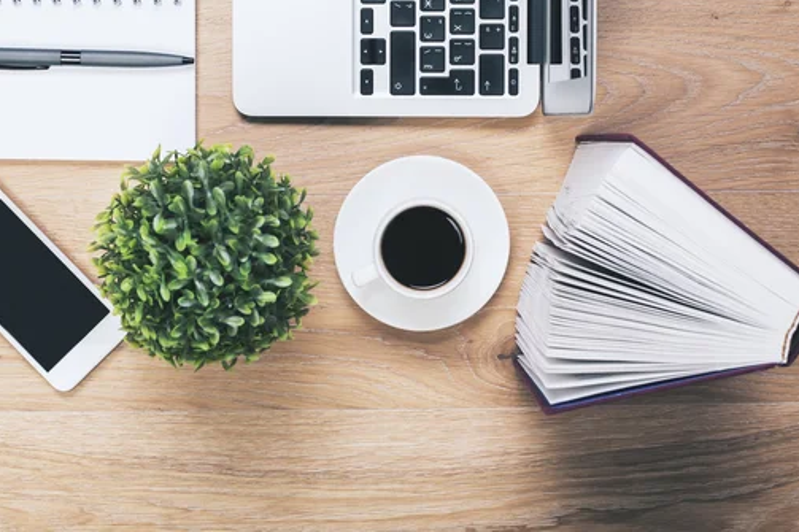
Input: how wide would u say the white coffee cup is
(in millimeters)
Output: Width-wise, the white coffee cup comes in at 57mm.
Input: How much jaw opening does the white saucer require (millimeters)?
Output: Measured across, the white saucer comes to 109mm.
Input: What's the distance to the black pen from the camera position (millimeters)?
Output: The black pen has a depth from the camera of 693mm.
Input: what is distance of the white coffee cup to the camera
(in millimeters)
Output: As far as I can tell, the white coffee cup is 667mm from the camera.
